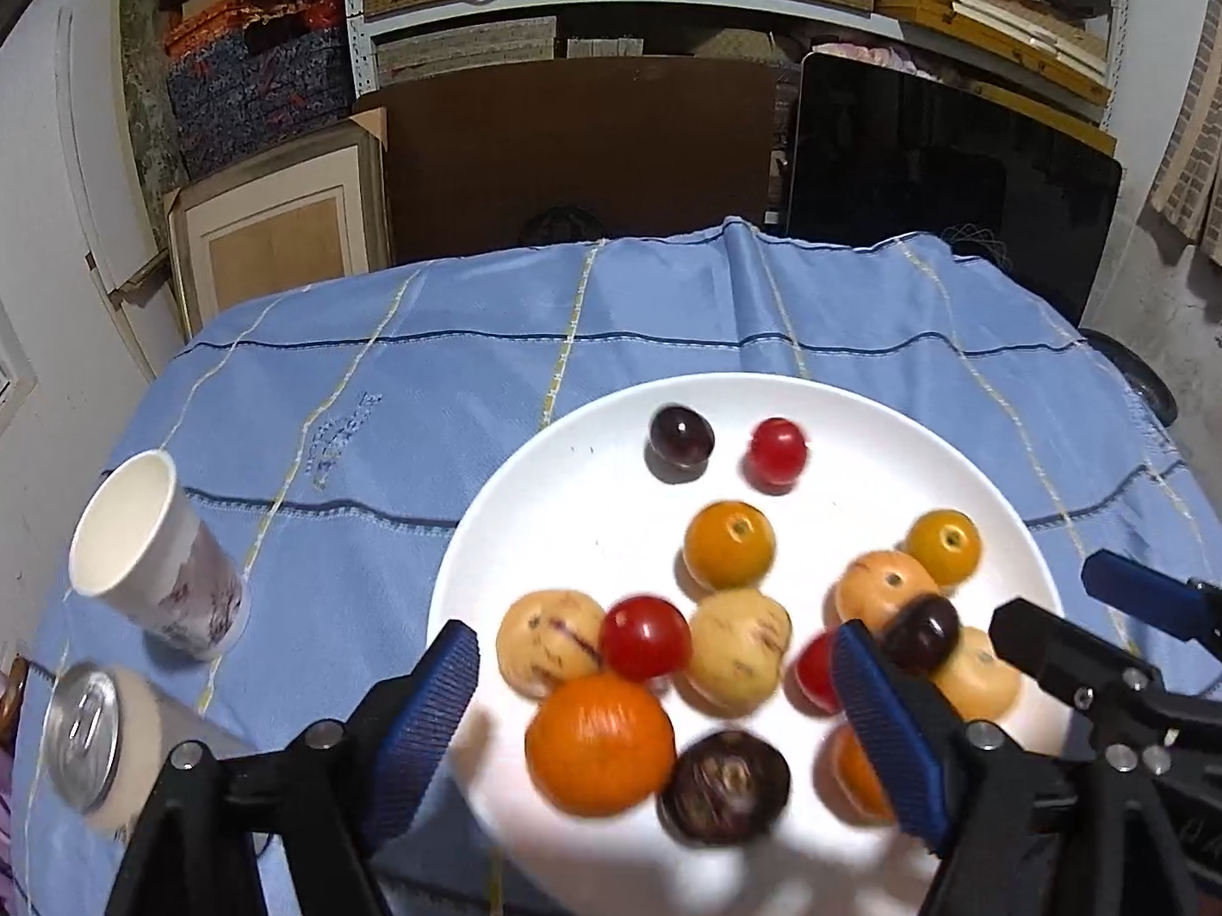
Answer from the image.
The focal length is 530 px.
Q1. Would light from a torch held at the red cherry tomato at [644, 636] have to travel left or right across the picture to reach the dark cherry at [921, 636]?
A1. right

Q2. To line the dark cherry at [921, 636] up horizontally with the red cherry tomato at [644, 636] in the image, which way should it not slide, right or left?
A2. right

